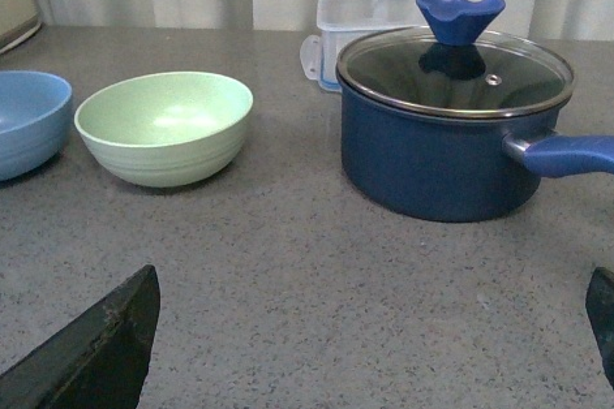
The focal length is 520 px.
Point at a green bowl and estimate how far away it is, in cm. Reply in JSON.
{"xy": [162, 130], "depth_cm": 45.0}
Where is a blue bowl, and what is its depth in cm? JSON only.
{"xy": [3, 119], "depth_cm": 45.9}
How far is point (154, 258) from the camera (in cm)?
33.0
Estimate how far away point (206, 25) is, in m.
0.761
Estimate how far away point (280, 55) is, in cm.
66.0
